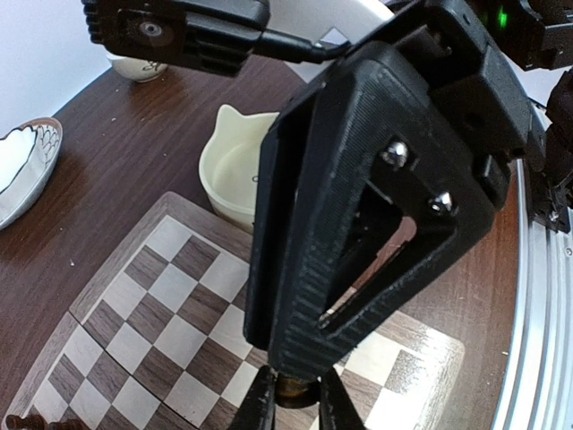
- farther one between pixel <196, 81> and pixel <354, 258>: pixel <196, 81>
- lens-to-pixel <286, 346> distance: 7.1 cm
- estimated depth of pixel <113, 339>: 18.8 cm
